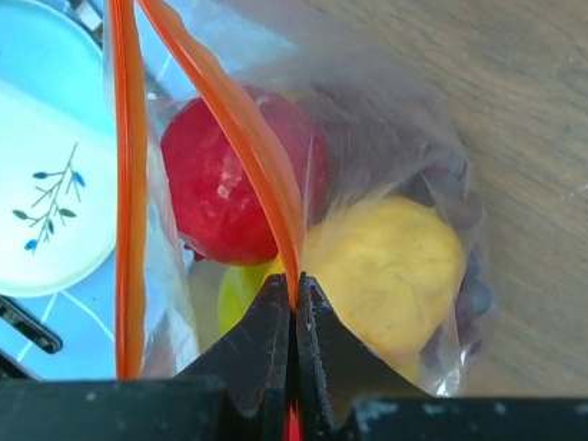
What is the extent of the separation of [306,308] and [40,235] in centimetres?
34.2

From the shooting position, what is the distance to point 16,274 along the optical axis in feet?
1.35

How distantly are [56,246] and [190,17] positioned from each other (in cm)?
18.5

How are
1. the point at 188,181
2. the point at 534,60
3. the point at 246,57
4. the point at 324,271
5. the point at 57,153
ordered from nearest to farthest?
the point at 324,271
the point at 188,181
the point at 534,60
the point at 246,57
the point at 57,153

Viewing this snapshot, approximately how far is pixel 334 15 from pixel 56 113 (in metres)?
0.20

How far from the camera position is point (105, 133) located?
37.2 centimetres

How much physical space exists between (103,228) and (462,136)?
24.1 centimetres

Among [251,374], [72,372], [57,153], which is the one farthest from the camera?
[72,372]

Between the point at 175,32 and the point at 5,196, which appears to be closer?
the point at 175,32

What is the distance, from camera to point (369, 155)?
30.5 centimetres

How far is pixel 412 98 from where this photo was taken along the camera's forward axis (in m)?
0.32

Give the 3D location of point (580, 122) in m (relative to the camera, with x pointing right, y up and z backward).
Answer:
(0.157, 0.054, -0.304)

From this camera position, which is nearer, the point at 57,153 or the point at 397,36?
the point at 397,36

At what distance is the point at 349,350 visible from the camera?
9.0cm

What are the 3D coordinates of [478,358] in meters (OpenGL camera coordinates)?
(0.112, -0.084, -0.342)

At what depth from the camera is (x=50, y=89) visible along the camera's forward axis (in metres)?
0.38

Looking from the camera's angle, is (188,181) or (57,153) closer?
(188,181)

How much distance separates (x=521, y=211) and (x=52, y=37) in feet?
1.04

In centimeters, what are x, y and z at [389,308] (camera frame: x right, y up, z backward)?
(3.7, -3.4, -21.7)

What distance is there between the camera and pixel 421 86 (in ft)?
1.06

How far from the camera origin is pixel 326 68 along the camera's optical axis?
33.1 centimetres

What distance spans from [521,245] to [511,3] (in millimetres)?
135

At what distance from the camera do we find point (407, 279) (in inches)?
8.80
